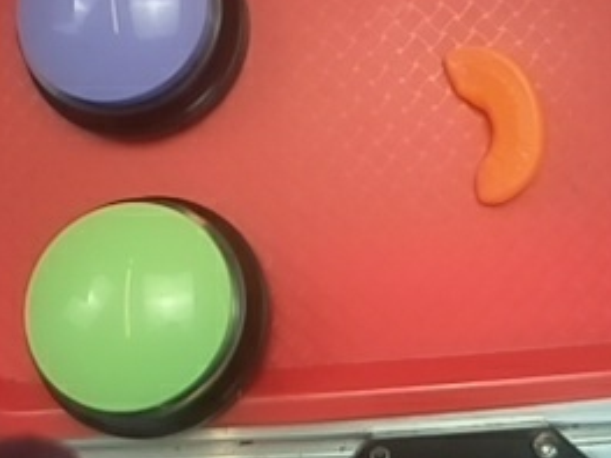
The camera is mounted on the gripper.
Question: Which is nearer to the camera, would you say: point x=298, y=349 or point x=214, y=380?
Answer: point x=214, y=380

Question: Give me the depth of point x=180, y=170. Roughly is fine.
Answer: 30 cm

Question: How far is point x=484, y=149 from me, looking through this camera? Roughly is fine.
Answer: 29 cm

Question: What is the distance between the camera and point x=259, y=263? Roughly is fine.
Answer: 28 cm

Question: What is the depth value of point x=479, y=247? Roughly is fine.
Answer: 29 cm

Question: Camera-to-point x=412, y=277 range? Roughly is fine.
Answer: 29 cm

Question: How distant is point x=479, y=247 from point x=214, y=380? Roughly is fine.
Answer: 11 cm

